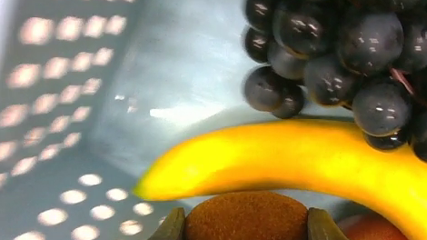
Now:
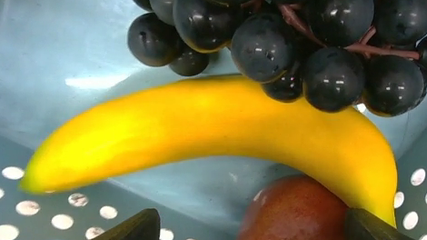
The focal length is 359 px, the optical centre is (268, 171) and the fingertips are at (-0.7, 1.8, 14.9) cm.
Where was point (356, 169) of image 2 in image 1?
out of view
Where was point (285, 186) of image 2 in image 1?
[364, 224]
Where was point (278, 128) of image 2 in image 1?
[374, 174]
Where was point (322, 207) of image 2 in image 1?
out of view
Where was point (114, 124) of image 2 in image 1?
[224, 153]
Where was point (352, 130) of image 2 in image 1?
out of view
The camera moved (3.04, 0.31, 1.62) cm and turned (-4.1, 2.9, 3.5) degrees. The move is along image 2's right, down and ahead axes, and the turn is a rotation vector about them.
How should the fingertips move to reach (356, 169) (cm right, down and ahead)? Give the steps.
Same point in image 1: out of view, so can't triangulate
Depth by eye ≈ 13.9 cm
Right of the camera = (x - centre x) · depth / focal length = (356 - 268) · 13.9 / 359 = 3.4 cm
Down from the camera = (y - centre y) · depth / focal length = (169 - 171) · 13.9 / 359 = -0.1 cm
Offset = (right, down, depth) - fingertips = (3.4, -0.1, 13.9) - (-0.7, 1.8, 14.9) = (4.1, -1.9, -1.0) cm
Between the fingers? no
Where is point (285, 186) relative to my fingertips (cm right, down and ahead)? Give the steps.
Same point in image 1: (364, 224)
Lens distortion: small
Without the rotation = (364, 224) rotated by (4.1, -2.9, -3.5) degrees = (346, 192)
Parallax in x = 346 - 285 = 61 px
Pixels from centre = 346 - 268 = 78 px
Depth = (focal length · move right - pixels from centre · move ahead) / parallax = (359 · 3.04 - 78 · 1.62) / 61 = (1091.36 - 126.36) / 61 = 965 / 61 = 15.8 cm
Right of the camera = (x - centre x) · depth / focal length = (285 - 268) · 15.8 / 359 = 0.7 cm
Down from the camera = (y - centre y) · depth / focal length = (186 - 171) · 15.8 / 359 = 0.7 cm
Offset = (right, down, depth) - fingertips = (0.7, 0.7, 15.8) - (-0.7, 1.8, 14.9) = (1.4, -1.1, 0.9) cm
Between the fingers? maybe
